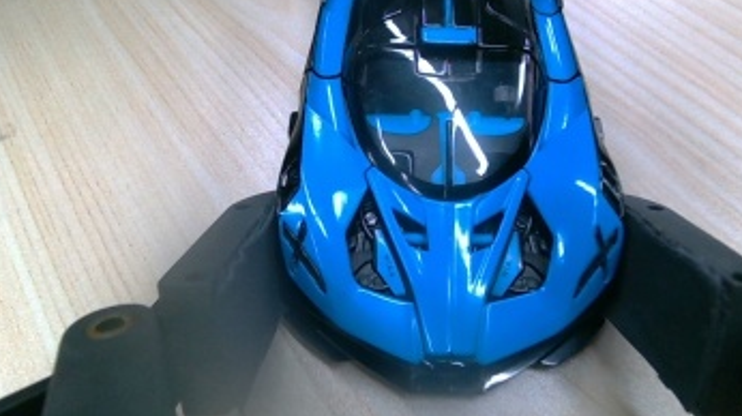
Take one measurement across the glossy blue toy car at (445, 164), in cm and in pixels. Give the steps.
True size ≈ 5.7 cm
Opposite edges: (284, 164), (610, 164)
Size in the image = 610 - 284 = 326 px
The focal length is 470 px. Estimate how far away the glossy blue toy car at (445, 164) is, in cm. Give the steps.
Distance from the camera = focal length × true size / size in the image = 470 × 5.7 / 326 = 8.2 cm
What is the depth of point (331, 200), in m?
0.078
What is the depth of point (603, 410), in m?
0.093
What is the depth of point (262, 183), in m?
0.120
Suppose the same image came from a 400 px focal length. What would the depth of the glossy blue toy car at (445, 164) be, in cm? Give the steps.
Distance from the camera = focal length × true size / size in the image = 400 × 5.7 / 326 = 7.0 cm
